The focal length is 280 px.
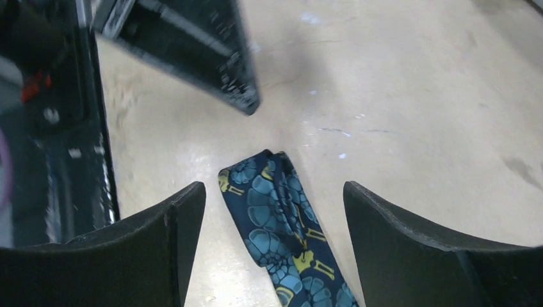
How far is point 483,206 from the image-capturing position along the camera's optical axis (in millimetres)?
237

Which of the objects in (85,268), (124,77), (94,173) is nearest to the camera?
(85,268)

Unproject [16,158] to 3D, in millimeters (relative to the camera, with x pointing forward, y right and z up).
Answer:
(308, -292, 0)

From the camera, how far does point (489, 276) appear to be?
52 millimetres

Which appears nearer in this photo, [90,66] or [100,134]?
[100,134]

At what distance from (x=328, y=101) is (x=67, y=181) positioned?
28.7 centimetres

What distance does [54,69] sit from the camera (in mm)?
320

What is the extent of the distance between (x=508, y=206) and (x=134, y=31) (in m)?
0.301

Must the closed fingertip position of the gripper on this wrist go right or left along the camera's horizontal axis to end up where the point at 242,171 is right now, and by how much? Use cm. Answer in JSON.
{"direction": "left", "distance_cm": 2.6}

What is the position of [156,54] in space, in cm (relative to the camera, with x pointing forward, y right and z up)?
(13.3, -5.8, 5.0)

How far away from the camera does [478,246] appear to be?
6.2 centimetres

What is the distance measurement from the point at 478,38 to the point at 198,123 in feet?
0.964

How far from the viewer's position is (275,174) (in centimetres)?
21.9

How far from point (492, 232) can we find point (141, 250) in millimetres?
271

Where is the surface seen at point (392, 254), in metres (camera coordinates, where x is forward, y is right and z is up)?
(0.088, 0.037, -0.031)

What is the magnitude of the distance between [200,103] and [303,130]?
115 millimetres

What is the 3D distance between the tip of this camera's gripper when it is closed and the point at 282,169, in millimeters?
82

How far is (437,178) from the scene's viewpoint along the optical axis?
0.247 meters

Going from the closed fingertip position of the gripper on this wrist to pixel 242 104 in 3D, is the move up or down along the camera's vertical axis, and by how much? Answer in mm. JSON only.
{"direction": "up", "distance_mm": 46}

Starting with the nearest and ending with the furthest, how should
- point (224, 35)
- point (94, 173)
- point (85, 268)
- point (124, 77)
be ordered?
point (85, 268), point (224, 35), point (94, 173), point (124, 77)

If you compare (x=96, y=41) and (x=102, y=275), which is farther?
(x=96, y=41)

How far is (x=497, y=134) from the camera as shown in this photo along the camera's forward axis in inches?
9.78

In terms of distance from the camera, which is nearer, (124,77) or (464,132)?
(464,132)

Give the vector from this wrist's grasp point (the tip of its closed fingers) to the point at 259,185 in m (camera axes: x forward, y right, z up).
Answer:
(0.066, -0.012, -0.006)

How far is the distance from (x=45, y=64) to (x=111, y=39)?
27.6 centimetres

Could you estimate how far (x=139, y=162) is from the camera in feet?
0.959

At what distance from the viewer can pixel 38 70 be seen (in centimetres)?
31.2
